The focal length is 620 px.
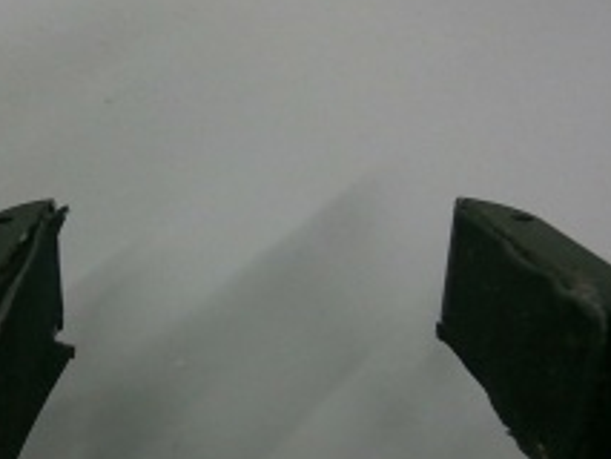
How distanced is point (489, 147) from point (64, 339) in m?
0.10

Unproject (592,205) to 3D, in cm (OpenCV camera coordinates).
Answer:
(6.4, -0.6, 15.3)

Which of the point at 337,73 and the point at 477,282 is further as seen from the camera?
the point at 337,73

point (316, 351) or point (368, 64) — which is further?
point (368, 64)

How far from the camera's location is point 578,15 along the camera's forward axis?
0.17 meters

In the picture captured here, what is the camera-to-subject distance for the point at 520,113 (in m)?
0.16

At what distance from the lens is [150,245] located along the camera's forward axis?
12.4 centimetres

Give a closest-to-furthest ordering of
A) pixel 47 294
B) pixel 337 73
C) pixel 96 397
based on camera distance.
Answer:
pixel 47 294 < pixel 96 397 < pixel 337 73

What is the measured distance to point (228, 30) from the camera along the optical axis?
0.475 ft

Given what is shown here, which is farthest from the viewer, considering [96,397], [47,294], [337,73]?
[337,73]

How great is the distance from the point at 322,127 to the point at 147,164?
4.1 centimetres

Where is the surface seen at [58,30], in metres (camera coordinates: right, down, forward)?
(-0.056, -0.046, 0.134)

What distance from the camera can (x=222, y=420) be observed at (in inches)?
4.60

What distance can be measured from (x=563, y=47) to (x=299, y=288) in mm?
96

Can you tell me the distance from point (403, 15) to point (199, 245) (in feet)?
0.26

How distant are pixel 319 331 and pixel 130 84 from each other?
0.07m

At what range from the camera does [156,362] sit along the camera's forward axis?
0.12 m

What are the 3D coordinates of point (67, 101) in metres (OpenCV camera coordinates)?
(-0.052, -0.028, 0.129)

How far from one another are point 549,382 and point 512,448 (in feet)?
0.18

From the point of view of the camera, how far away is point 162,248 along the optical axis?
4.89 inches

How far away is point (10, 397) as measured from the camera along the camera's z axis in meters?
0.07

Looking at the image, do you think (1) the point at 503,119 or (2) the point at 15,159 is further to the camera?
(1) the point at 503,119

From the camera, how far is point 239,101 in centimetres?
13.9
